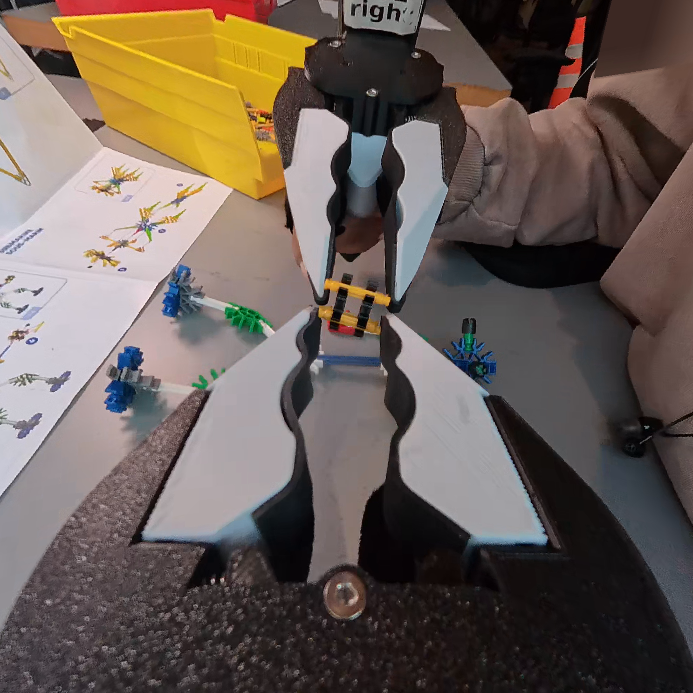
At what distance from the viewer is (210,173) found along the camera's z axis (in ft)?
1.372

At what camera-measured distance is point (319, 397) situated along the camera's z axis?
0.789 feet

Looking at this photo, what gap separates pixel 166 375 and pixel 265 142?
0.375 meters

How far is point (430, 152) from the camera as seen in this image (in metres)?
0.181

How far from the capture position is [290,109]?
18.7cm

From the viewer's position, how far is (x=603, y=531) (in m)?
0.063

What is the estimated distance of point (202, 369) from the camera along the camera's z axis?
24.8 cm

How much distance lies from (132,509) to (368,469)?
157mm

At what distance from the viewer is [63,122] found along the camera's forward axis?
1.238 ft

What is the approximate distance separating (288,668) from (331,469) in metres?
0.168

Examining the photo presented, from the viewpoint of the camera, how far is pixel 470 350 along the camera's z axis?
244 mm

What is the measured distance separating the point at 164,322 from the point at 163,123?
26.8 cm

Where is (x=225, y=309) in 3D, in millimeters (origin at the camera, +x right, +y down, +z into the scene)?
(-87, -26, 273)

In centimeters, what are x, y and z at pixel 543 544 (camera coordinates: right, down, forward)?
(3.3, 3.3, 6.1)

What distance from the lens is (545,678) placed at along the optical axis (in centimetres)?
4.3

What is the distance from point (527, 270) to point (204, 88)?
1.075 ft

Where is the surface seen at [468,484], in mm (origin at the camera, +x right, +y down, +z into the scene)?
(24, 27, 71)

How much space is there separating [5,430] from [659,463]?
0.385 m
